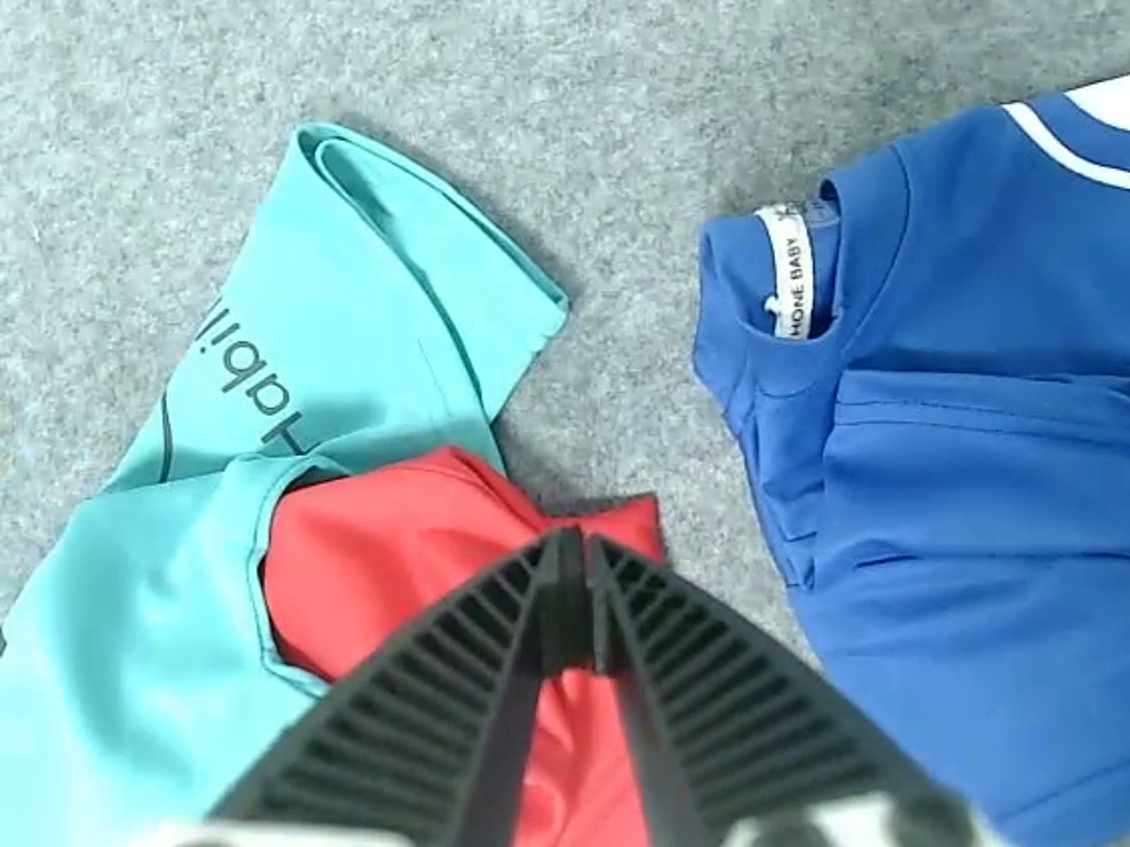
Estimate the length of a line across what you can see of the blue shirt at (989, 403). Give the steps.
Real size: about 20.4 cm
Endpoints: (989, 109), (989, 811)
Apparent size = 811 - 109 = 702 px
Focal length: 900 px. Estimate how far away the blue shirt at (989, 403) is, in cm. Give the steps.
Distance from the camera = focal length * real size / apparent size = 900 * 20.4 / 702 = 26.2 cm
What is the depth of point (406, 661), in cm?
10.0
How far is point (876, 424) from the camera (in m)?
0.262
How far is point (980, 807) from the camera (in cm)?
26.9
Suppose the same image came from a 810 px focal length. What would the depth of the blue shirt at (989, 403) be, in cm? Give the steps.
Distance from the camera = focal length * real size / apparent size = 810 * 20.4 / 702 = 23.5 cm
